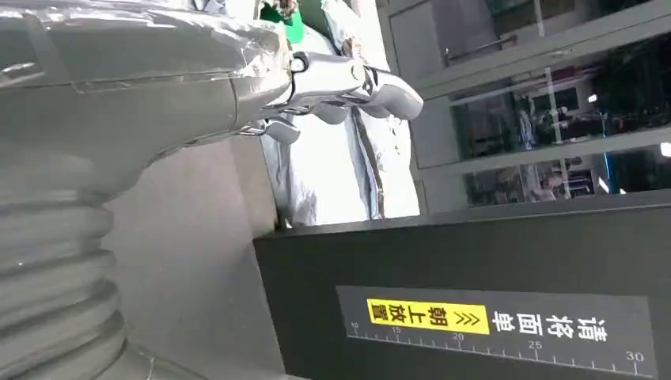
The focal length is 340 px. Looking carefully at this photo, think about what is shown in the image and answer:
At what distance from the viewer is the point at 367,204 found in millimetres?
451

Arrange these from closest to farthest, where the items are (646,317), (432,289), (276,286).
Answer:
(646,317) → (432,289) → (276,286)

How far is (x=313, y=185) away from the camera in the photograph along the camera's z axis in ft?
1.23

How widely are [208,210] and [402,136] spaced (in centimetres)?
34.4

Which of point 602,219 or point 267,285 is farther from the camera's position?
point 267,285

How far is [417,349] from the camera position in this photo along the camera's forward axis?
25.6 cm

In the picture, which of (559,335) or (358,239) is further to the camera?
(358,239)

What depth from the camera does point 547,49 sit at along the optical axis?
5.670 ft

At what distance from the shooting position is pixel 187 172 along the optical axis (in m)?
0.28

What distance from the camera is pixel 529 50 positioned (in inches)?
70.01

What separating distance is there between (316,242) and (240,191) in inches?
3.78

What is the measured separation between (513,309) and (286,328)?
0.21 metres

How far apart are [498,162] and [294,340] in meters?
2.02

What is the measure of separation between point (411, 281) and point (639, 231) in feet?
0.44

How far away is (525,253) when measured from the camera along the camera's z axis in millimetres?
204

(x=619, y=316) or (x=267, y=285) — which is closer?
(x=619, y=316)

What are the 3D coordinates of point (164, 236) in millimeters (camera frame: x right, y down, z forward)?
(-136, 34, 260)

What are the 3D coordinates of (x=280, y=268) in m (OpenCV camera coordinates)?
(-0.057, 0.072, 0.319)

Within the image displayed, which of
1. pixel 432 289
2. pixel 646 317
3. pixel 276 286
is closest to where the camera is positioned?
pixel 646 317

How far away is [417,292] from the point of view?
24.8 centimetres

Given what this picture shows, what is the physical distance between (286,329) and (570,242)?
0.828 ft

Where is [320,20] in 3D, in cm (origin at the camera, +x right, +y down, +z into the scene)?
(-2.9, -24.2, 47.6)

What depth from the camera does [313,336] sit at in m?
0.31
